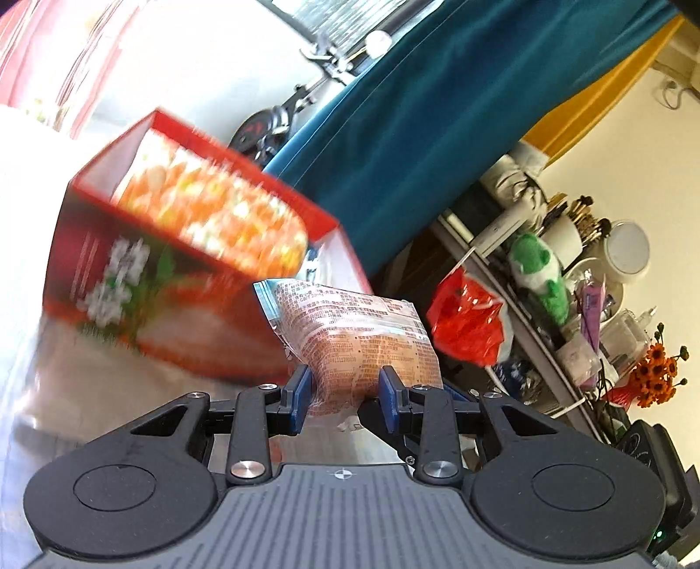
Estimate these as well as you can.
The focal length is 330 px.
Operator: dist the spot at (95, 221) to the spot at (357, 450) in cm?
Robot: About 35.4 cm
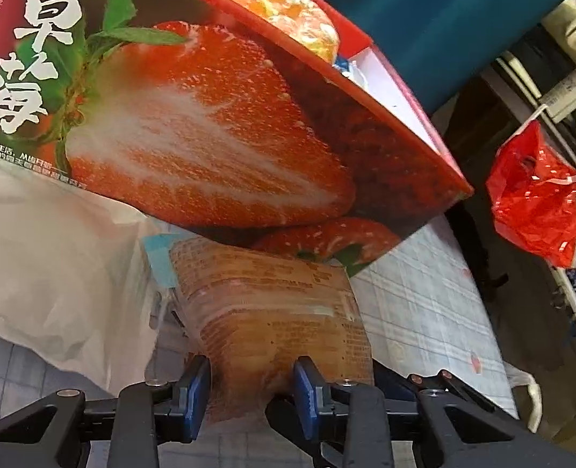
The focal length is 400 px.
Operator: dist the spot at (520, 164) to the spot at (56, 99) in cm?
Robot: About 44.8 cm
